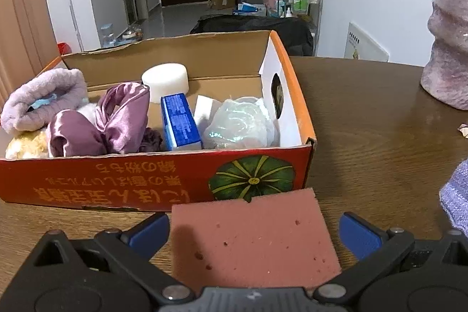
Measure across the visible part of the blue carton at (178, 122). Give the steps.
True span ≈ 2.6 cm
Edge pixels: (162, 125), (194, 120)
Span in pixels = sqrt((194 - 162)^2 + (125 - 120)^2) = 32 px
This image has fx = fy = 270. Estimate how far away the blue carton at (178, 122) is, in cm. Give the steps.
Distance = focal length * true span / span in pixels = 270 * 2.6 / 32 = 21.9 cm
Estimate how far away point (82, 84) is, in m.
0.24
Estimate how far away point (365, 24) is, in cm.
102.6
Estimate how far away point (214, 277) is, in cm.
13.6
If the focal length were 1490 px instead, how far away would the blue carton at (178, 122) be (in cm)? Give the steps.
Distance = focal length * true span / span in pixels = 1490 * 2.6 / 32 = 121.1 cm
